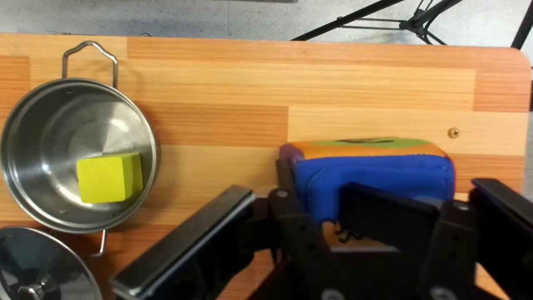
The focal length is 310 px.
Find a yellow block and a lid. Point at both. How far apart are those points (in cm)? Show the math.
Yellow block: at (110, 173), depth ~ 20.0 cm
Lid: at (45, 274), depth ~ 21.6 cm
Gap in the image plane ~ 9.0 cm
Depth gap = 21.6 - 20.0 = 1.6 cm
Straight-line distance = sqrt(gap in the image plane**2 + depth gap**2) = sqrt(9.0**2 + 1.6**2) = 9.1 cm
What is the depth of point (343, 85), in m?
0.23
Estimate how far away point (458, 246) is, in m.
0.08
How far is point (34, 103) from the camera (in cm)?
20.4
